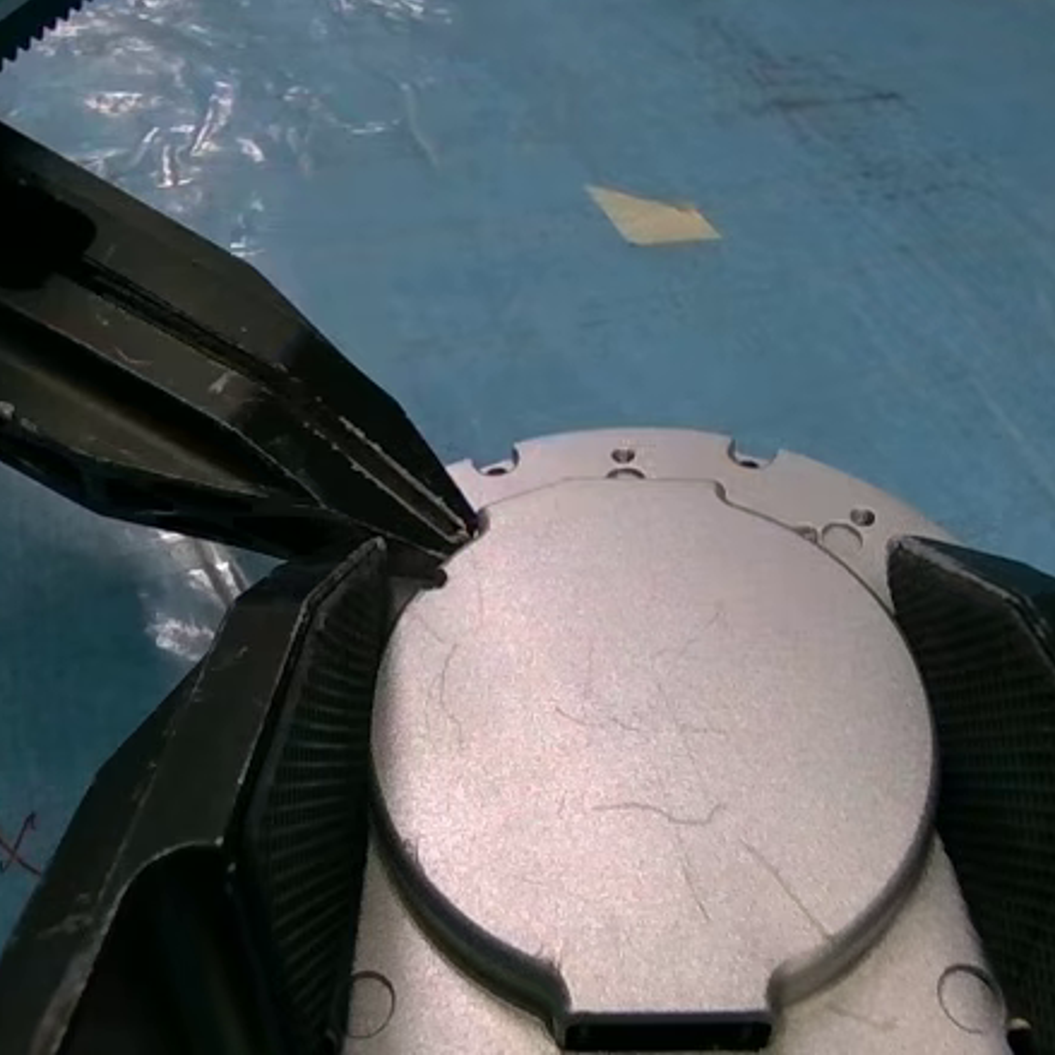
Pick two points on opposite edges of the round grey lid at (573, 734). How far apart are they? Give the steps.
True size ≈ 5.1 cm
Endpoints: (374, 744), (929, 717)
Apparent size = √((929 − 374)² + (744 − 717)²) = 556 px
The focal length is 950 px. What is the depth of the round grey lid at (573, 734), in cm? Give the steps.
Depth = focal length × true size ÷ apparent size = 950 × 5.1 ÷ 556 = 8.7 cm
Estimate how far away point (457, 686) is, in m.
0.091
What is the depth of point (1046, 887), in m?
0.071
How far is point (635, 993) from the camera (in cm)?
7.0
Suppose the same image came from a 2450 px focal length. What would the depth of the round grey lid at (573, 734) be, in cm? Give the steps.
Depth = focal length × true size ÷ apparent size = 2450 × 5.1 ÷ 556 = 22.5 cm
